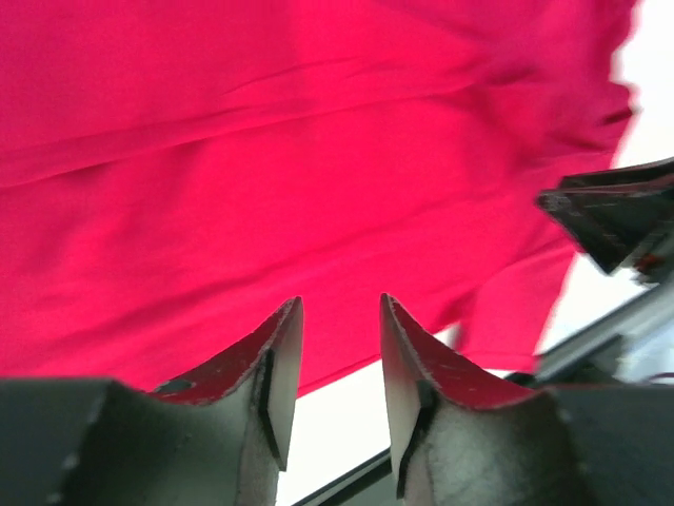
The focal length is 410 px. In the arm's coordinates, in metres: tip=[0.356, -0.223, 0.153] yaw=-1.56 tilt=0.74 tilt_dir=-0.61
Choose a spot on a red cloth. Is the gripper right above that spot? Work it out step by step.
Red cloth: at (214, 160)
Where the gripper would land: (240, 227)
Offset right in the picture ≈ -0.014 m
Offset up in the picture ≈ 0.043 m
Picture right, in the arm's axes = (cos(yaw), sin(yaw)) = (cos(-1.56), sin(-1.56)) = (0.011, -1.000)
Picture up, in the arm's axes = (-sin(yaw), cos(yaw)) = (1.000, 0.011)
Move = offset right × picture right + offset up × picture up = -0.014 × (0.011, -1.000) + 0.043 × (1.000, 0.011) = (0.043, 0.014) m
Goal = tip + move = (0.356, -0.223) + (0.043, 0.014) = (0.399, -0.209) m
Distance to move = √(0.043² + 0.014²) = 0.045 m
Lined up (within 0.02 m)? 0.045 ≥ 0.02, so no
